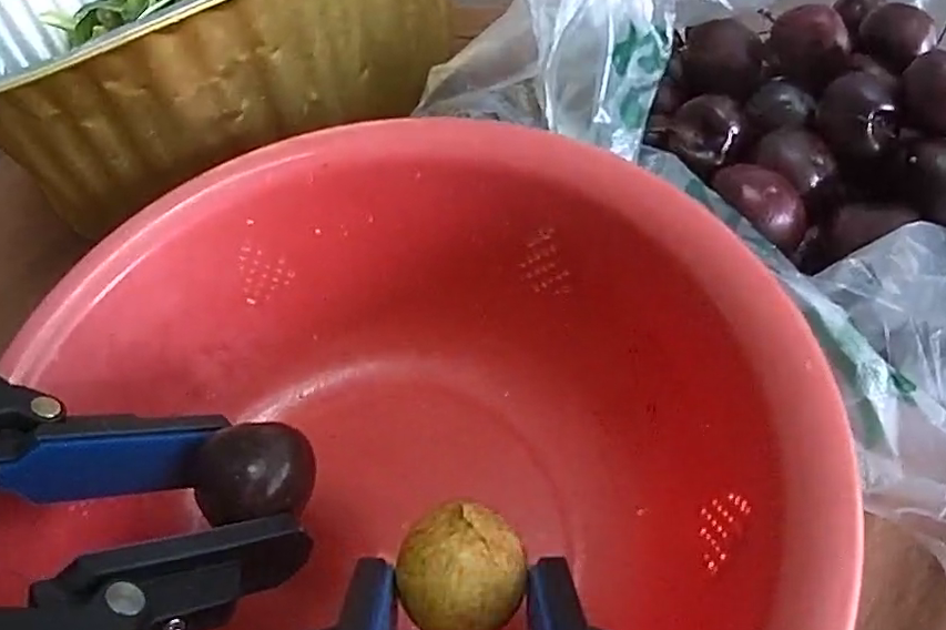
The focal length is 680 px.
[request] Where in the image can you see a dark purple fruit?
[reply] (257, 470)
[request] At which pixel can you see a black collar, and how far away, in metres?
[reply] I can't see the black collar here.
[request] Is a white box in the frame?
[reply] nope
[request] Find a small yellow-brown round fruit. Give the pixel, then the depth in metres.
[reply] (463, 572), 0.11 metres
